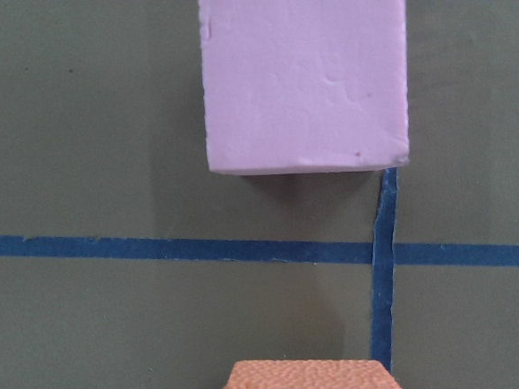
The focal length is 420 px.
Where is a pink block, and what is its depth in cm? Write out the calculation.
Pixel: (304, 76)
Endpoints: (204, 88), (405, 82)
Span in pixels = √((405 − 204)² + (88 − 82)²) = 201 px
Actual span ≈ 6.0 cm
Distance = focal length × actual span ÷ span in pixels = 420 × 6.0 ÷ 201 = 12.5 cm
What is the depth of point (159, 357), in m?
0.19
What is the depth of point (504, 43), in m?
0.18
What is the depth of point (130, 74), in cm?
18.5
